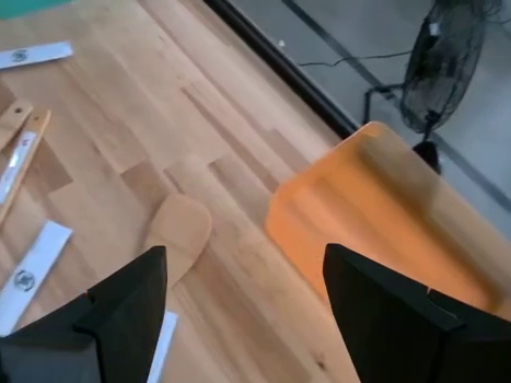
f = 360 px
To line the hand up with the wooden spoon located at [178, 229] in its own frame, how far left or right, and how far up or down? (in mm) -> 53 mm left, 111 mm down
